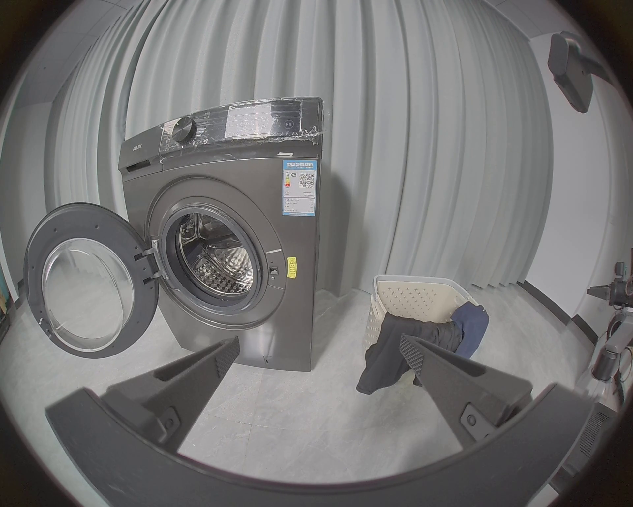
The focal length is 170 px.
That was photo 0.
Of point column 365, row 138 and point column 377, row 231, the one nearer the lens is point column 365, row 138.
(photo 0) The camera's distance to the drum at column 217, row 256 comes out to 71 cm.
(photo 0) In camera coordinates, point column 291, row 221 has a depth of 35 cm.
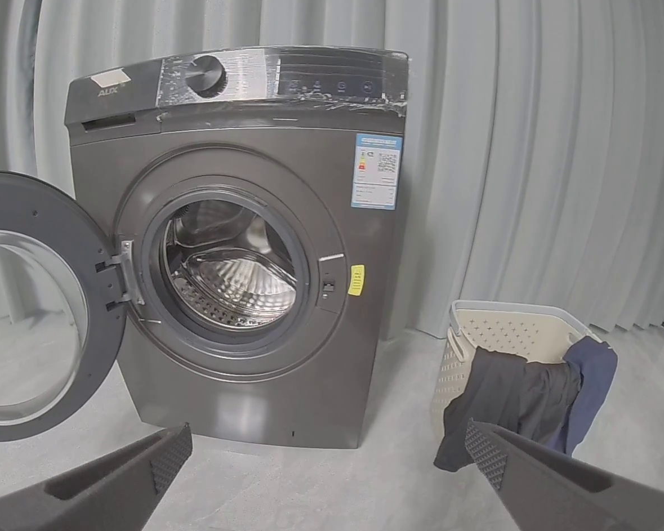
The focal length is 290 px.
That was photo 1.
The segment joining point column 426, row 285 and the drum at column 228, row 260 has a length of 75 cm.
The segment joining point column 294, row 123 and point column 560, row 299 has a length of 135 cm.
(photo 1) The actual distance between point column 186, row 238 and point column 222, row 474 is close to 63 cm.
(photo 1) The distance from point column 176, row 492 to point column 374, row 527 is 45 cm.
